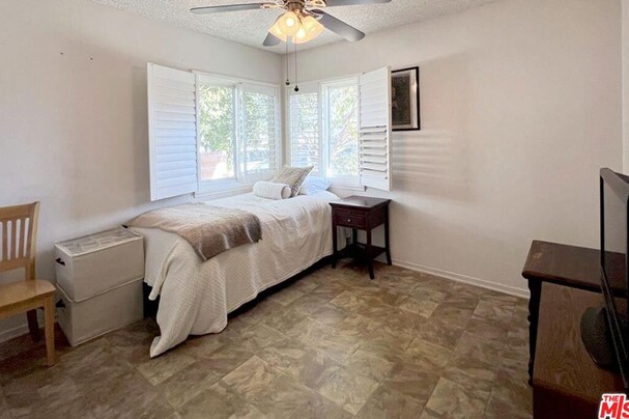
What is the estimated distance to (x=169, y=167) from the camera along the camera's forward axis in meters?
3.18

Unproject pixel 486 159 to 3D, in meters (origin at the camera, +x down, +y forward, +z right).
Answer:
(-0.46, 3.03, 1.58)

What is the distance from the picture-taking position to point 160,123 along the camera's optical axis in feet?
10.00

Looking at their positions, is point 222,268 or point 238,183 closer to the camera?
point 222,268

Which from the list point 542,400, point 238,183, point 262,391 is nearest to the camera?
point 542,400

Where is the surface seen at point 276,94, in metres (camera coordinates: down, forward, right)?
(-1.55, 4.46, -0.52)

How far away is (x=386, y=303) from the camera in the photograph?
9.52 ft

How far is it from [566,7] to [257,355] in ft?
11.3

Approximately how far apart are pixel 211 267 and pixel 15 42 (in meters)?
2.14

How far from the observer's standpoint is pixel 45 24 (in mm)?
2517

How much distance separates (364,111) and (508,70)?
1.37 meters

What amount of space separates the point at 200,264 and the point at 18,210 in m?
1.28

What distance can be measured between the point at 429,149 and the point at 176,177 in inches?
100

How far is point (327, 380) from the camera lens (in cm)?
197

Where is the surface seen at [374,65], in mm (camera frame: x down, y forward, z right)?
(-1596, 3667, 667)

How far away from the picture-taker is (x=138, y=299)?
105 inches

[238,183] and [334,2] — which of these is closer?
[334,2]

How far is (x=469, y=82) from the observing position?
3.05 meters

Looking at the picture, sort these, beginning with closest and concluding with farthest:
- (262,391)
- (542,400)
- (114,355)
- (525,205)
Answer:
(542,400) → (262,391) → (114,355) → (525,205)

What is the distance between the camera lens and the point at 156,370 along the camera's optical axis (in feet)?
6.82

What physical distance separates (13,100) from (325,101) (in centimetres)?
295

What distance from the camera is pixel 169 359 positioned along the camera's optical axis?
7.19 feet

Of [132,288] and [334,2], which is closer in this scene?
[334,2]
